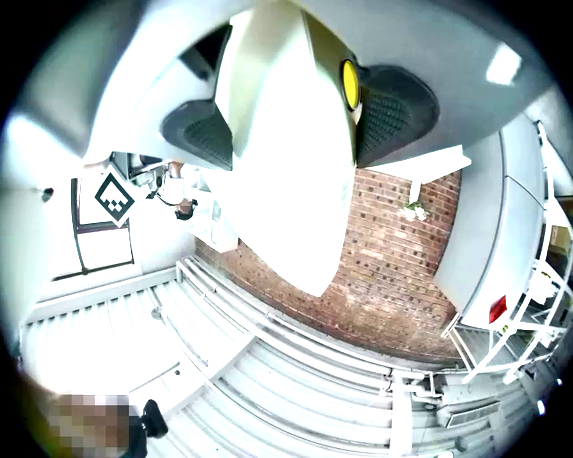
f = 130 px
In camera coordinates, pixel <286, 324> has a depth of 139.7 cm.
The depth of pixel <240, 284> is 190.2 cm.
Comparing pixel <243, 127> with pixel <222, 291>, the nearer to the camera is pixel <243, 127>.
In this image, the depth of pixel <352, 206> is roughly 110.4 cm.
